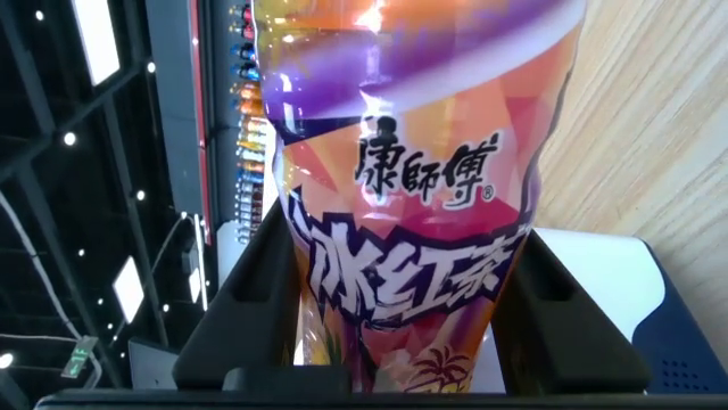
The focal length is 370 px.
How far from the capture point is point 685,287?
0.146 m

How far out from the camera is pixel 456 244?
0.071 meters

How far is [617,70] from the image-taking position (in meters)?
0.198

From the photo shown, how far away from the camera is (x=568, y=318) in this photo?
3.08 inches

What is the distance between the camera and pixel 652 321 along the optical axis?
117 mm

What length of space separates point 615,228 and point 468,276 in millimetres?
150

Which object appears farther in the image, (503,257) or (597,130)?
(597,130)

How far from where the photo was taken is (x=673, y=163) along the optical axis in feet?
0.518

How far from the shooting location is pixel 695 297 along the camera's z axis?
14.1 centimetres

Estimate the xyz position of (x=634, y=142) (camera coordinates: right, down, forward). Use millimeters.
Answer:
(131, -31, 180)

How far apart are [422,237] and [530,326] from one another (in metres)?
0.034

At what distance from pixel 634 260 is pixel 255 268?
0.422 feet

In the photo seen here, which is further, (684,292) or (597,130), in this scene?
(597,130)

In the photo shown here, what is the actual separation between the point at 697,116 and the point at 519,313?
13.4 centimetres

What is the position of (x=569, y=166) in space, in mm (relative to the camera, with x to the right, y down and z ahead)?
(126, -25, 227)

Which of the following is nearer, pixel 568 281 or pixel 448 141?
pixel 448 141

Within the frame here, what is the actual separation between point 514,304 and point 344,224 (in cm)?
4.7

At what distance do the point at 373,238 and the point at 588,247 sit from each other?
10.0cm

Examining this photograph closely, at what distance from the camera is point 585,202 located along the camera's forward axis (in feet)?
0.684

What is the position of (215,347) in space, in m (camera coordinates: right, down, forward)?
(-0.028, 0.027, 0.072)

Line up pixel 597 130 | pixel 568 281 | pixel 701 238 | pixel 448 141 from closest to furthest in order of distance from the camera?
pixel 448 141 → pixel 568 281 → pixel 701 238 → pixel 597 130

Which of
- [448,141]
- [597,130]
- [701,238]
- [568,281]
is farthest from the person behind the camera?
[597,130]

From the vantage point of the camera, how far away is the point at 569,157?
0.228 meters
